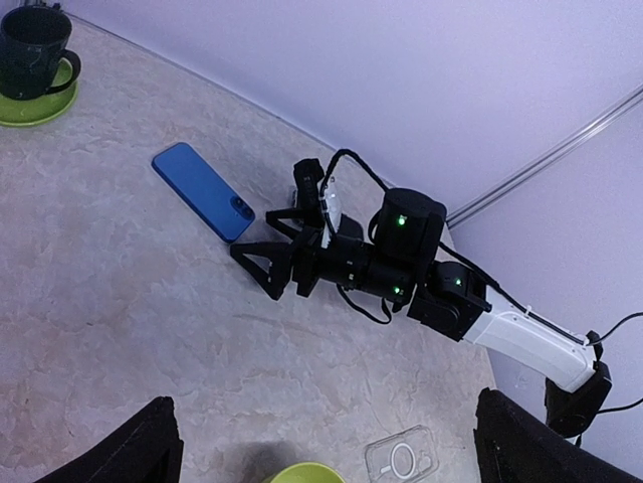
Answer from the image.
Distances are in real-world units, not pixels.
Operator: The spot at pixel (478, 367) is how far from the spot at pixel (174, 457)?
Robot: 78.4 cm
Operator: Find the distance between the spot at pixel (327, 358) and the camera.
Robot: 44.1 cm
Operator: Estimate the depth separation of the spot at pixel (478, 367) relative to the spot at pixel (69, 267).
Robot: 45.2 cm
Operator: Of the spot at pixel (523, 130) and the spot at pixel (558, 35), which is a longer way from the camera?
Robot: The spot at pixel (523, 130)
Operator: Which is farther away in this picture, the spot at pixel (174, 457) or the spot at pixel (405, 409)?
Robot: The spot at pixel (405, 409)
Operator: I'd like to know the distance between the spot at pixel (327, 358) and the spot at pixel (523, 130).
Robot: 75.3 cm
